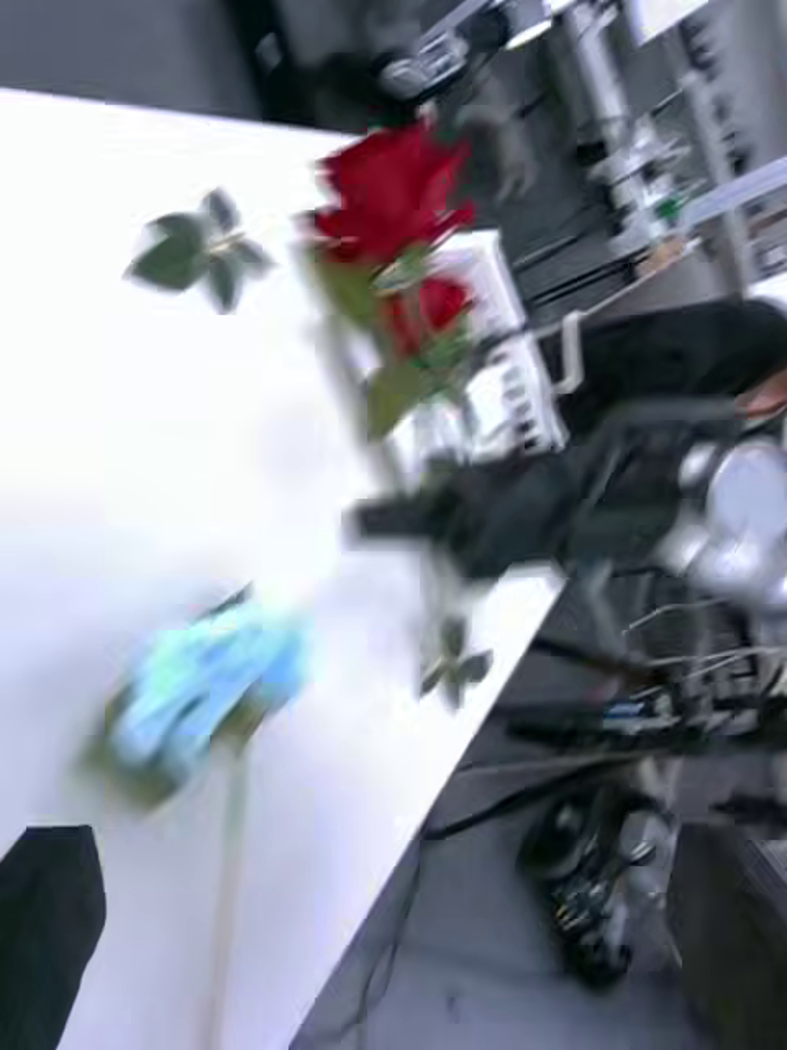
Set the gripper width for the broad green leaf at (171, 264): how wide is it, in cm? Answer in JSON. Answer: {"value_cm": 4.8}
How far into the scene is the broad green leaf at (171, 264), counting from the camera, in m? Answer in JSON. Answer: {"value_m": 0.549}
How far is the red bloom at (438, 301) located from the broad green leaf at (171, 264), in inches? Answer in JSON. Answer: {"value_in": 12.4}
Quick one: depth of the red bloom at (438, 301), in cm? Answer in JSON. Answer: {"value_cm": 74.5}
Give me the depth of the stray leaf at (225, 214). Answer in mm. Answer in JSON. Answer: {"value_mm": 613}
